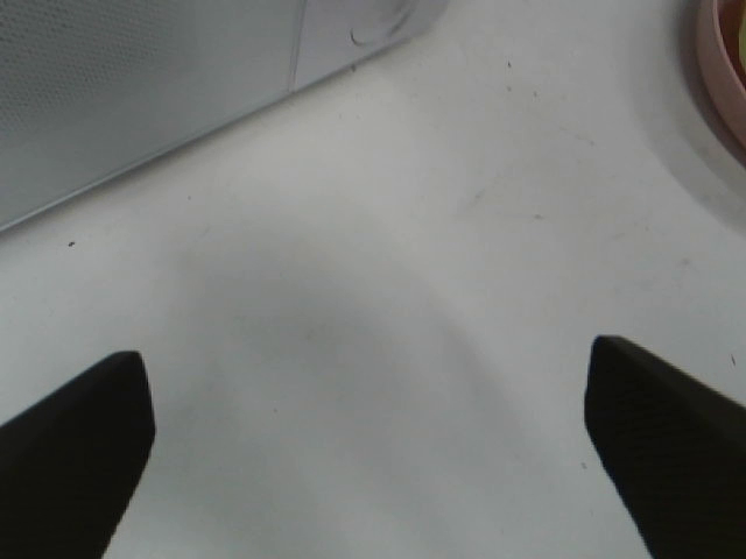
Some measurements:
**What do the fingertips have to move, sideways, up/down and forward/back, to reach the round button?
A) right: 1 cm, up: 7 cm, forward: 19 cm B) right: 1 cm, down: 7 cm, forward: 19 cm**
A) right: 1 cm, up: 7 cm, forward: 19 cm

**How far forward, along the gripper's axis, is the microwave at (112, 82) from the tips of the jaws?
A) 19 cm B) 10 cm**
B) 10 cm

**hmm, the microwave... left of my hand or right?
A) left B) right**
A) left

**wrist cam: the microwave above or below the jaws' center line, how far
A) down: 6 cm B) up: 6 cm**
B) up: 6 cm

